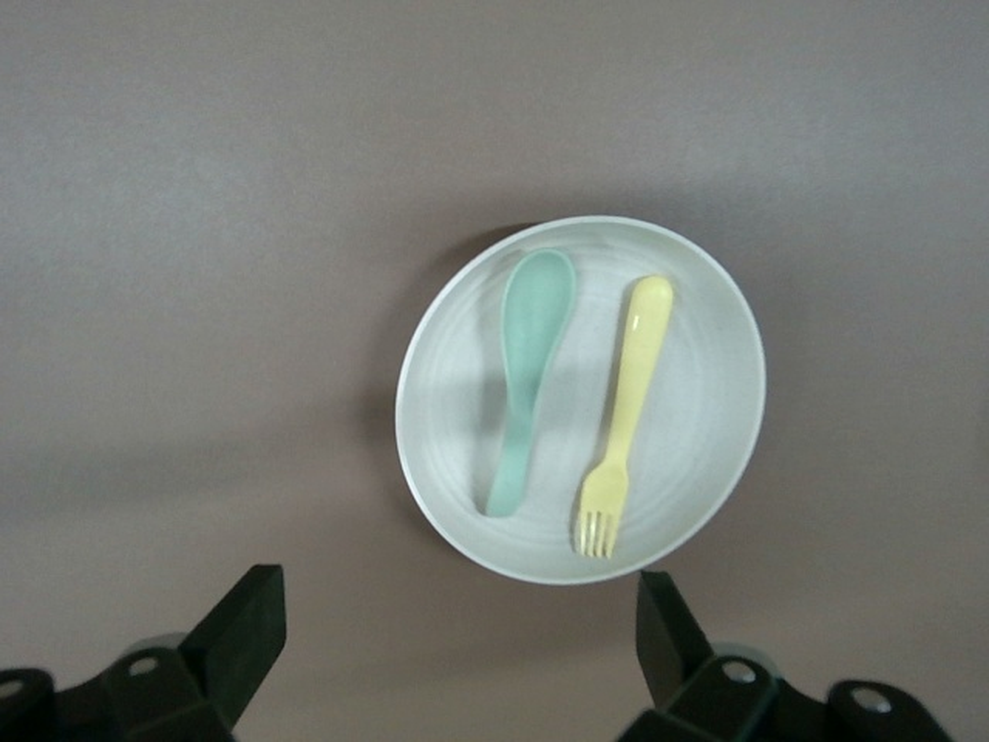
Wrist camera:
Quick one: is the spoon at pixel (536, 302) leftward of the tool tip? True or false?
false

Quick one: is the fork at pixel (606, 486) leftward of the tool tip? True or false?
false

Quick one: is the plate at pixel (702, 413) leftward of the tool tip? True or false?
false

